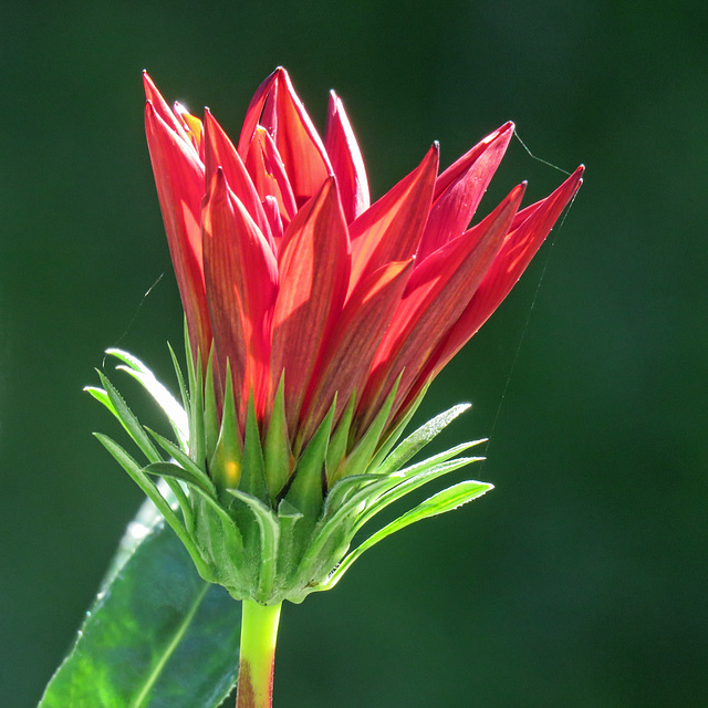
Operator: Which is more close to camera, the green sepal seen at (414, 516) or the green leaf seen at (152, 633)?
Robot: The green sepal
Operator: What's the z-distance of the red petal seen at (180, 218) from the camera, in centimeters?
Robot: 10.2 centimeters
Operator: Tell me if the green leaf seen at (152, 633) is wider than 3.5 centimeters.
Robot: No
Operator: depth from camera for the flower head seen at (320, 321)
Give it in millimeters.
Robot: 101 millimeters
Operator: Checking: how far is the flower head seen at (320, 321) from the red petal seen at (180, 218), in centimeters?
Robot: 1.3 centimeters
